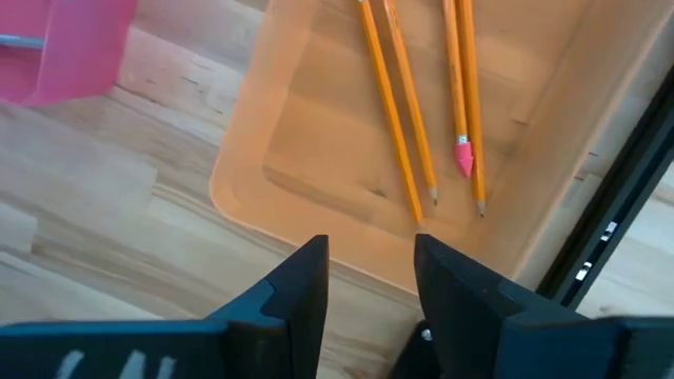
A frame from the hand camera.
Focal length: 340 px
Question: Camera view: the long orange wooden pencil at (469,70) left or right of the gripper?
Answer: right

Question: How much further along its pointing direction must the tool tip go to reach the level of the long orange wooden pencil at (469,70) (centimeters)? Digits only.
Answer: 15.0

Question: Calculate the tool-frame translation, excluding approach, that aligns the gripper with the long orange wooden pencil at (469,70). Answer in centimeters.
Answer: right 7.4, up 5.1

